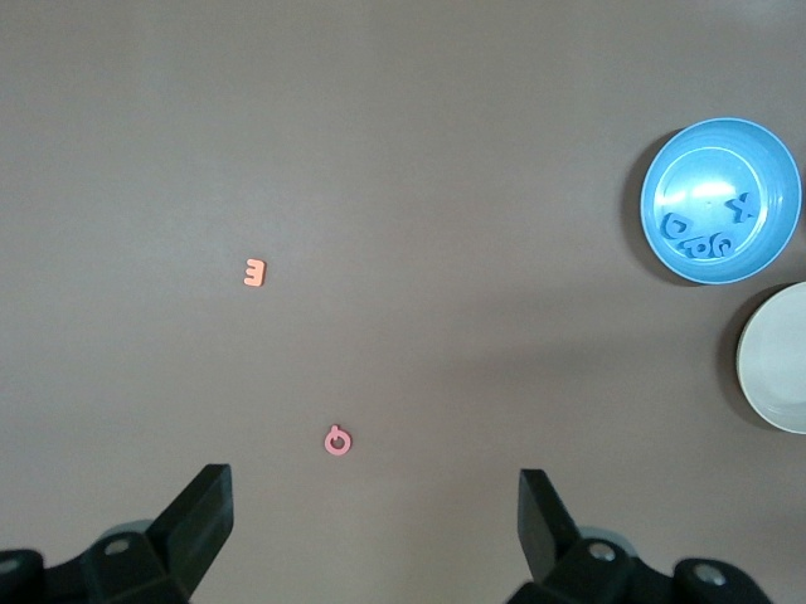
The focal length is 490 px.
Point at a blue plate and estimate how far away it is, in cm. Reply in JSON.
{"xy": [720, 195], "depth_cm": 60.5}
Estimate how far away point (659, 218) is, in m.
0.61
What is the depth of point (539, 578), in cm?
11.9
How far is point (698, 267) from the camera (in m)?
0.61
